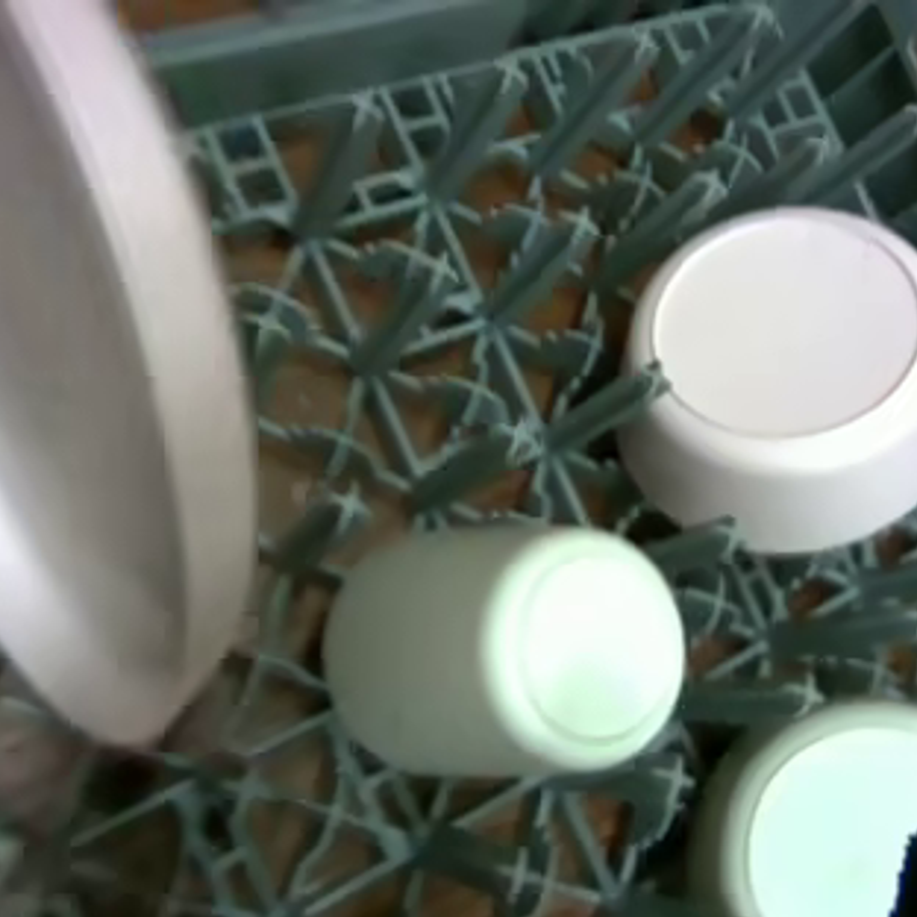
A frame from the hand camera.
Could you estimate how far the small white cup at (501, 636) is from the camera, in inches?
Maybe 8.4 in.
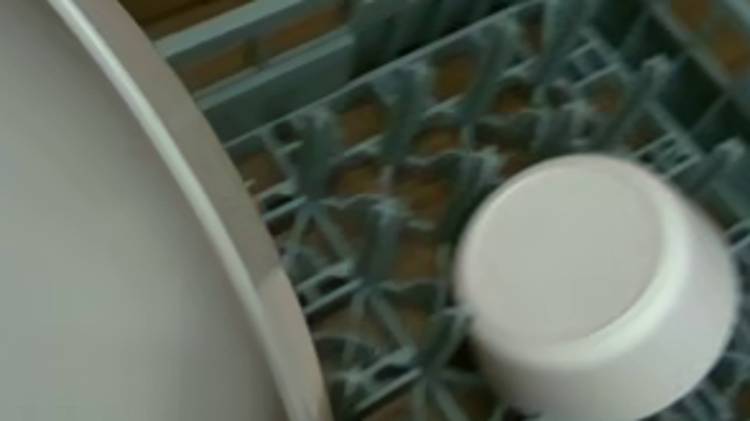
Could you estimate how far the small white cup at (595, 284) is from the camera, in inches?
Maybe 12.6 in.
